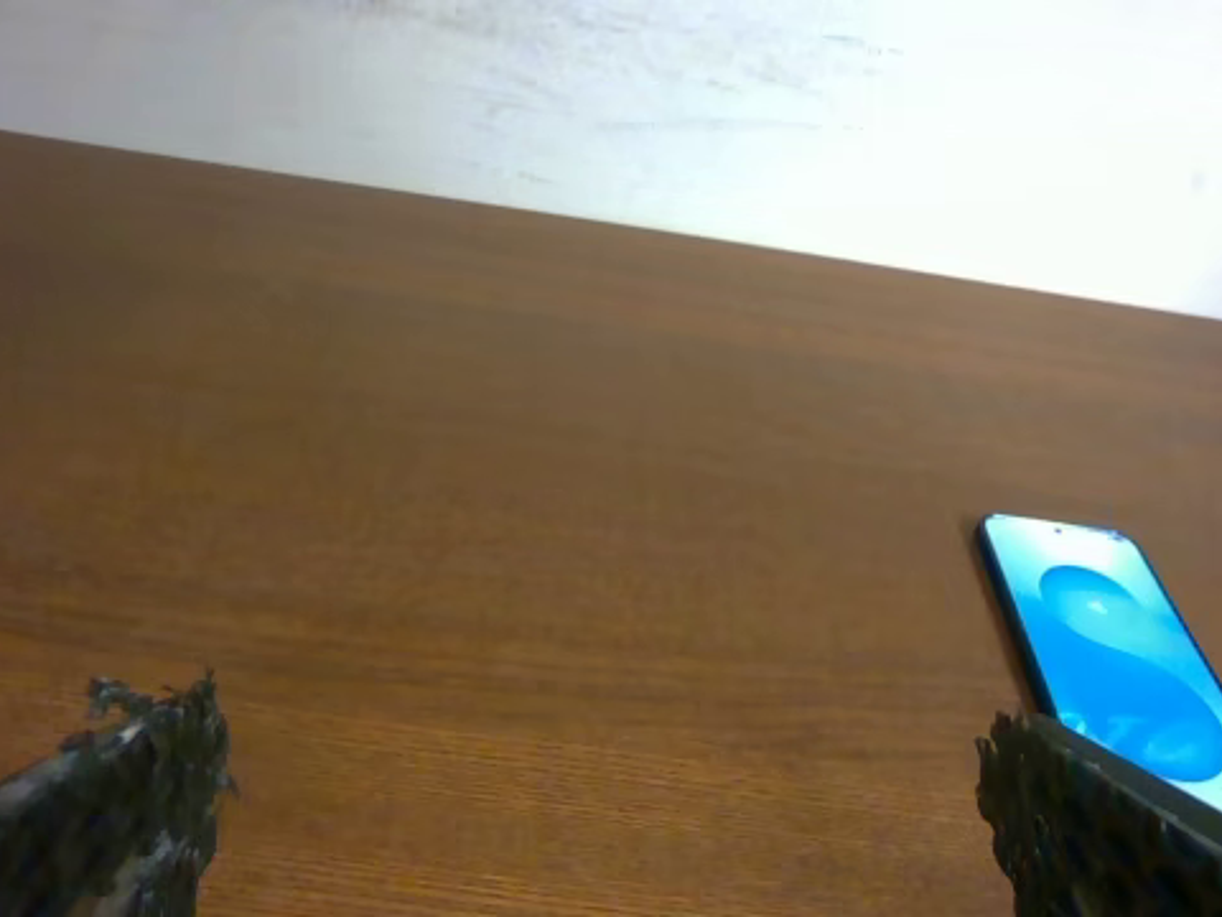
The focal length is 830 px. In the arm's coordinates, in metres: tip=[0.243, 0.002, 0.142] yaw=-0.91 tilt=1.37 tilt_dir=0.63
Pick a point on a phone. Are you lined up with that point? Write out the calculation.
Phone: at (1118, 673)
Spot straight below the gripper: below the image
Error right in the image ≈ 0.217 m
Error up in the image ≈ 0.147 m
Image right, in the arm's axes = (cos(yaw), sin(yaw)) = (cos(-0.91), sin(-0.91)) = (0.614, -0.790)
Image up, in the arm's axes = (-sin(yaw), cos(yaw)) = (0.790, 0.614)
Move = error right × image right + error up × image up = 0.217 × (0.614, -0.790) + 0.147 × (0.790, 0.614) = (0.249, -0.081) m
New position = tip + move = (0.243, 0.002) + (0.249, -0.081) = (0.492, -0.079) m
Length of the move = √(0.249² + (-0.081)²) = 0.262 m
Lined up (within 0.02 m)? 0.262 ≥ 0.02, so no
